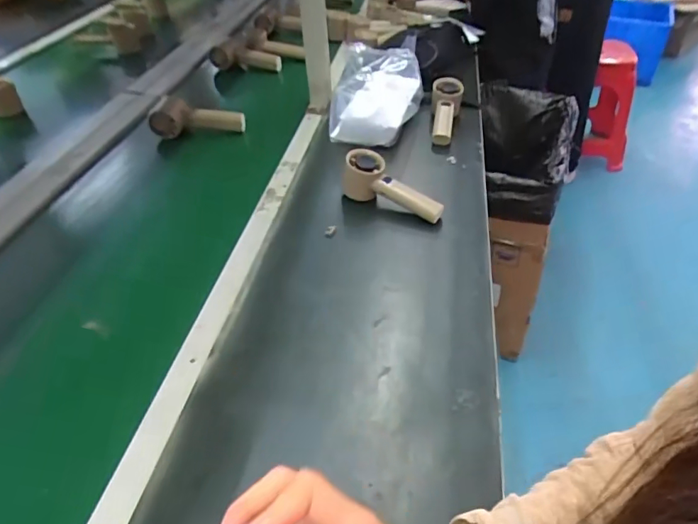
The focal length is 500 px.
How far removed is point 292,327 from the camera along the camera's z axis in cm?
56.6

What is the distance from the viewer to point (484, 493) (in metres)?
0.444

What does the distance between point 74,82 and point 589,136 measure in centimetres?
200.2

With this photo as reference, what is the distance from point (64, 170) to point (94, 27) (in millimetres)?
526

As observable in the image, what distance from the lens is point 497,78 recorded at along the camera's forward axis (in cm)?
136.0

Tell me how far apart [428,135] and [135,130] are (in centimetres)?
48.8

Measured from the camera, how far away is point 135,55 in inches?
44.01

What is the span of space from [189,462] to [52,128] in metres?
1.637

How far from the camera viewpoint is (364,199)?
0.753 meters

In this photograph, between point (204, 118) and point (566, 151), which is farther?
point (566, 151)

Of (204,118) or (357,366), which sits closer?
(357,366)

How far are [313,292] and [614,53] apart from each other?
6.515 ft

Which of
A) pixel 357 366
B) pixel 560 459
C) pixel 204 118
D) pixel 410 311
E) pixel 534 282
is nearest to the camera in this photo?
pixel 357 366

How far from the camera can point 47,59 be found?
146.6 centimetres

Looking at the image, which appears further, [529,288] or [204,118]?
[529,288]

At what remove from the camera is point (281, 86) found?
1.057 m

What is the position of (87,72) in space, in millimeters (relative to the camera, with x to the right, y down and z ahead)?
(-737, -540, 1508)

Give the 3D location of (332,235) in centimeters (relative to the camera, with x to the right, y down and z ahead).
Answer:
(-2.1, -3.6, 68.9)

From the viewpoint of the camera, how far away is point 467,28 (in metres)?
1.247

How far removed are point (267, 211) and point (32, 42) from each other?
111.3 centimetres

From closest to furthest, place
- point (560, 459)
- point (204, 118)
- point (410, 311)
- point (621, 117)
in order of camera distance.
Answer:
point (410, 311), point (204, 118), point (560, 459), point (621, 117)

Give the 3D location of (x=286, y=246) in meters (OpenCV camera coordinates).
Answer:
(-0.079, -0.021, 0.669)

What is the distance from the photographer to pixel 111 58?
117.5 centimetres
